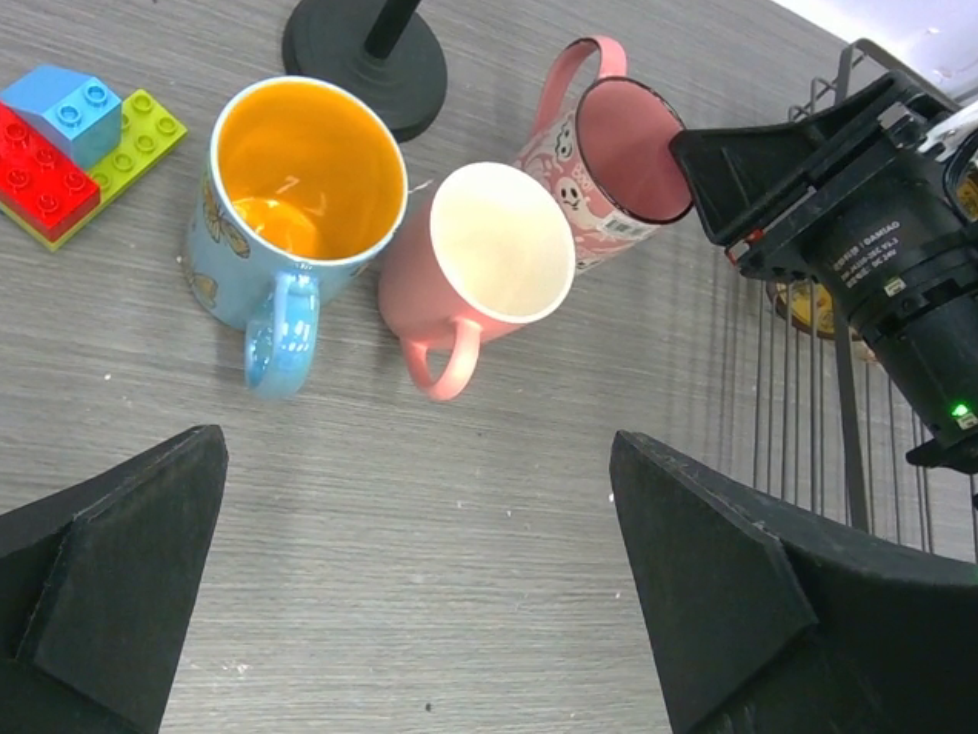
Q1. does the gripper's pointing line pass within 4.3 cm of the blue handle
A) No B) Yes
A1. A)

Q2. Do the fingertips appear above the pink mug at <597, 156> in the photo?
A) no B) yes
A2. A)

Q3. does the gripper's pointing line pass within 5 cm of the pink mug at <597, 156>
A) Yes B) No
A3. B)

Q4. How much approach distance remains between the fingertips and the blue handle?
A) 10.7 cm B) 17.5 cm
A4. A)

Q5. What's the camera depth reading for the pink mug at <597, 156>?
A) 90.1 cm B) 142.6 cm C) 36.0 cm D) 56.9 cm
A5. C)

